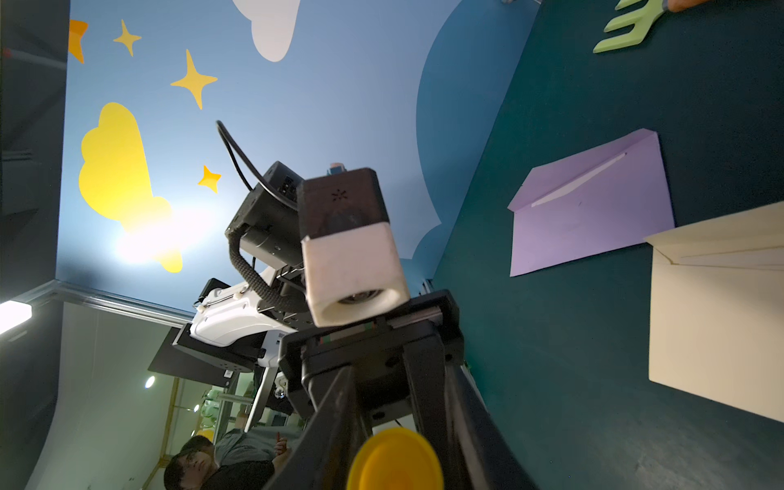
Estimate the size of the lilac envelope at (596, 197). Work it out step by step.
True span ≈ 20.6 cm
Edge pixels: (514, 219), (665, 179)
Span in the image = √((665 - 514)² + (219 - 179)²) = 156 px
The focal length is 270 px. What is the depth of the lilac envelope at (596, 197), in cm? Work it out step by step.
Depth = focal length · true span / span in the image = 270 · 20.6 / 156 = 35.7 cm
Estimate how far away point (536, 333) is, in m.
0.359
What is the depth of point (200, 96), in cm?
60.6
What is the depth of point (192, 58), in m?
0.586
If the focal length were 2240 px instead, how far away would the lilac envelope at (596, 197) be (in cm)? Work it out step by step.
Depth = focal length · true span / span in the image = 2240 · 20.6 / 156 = 295.8 cm
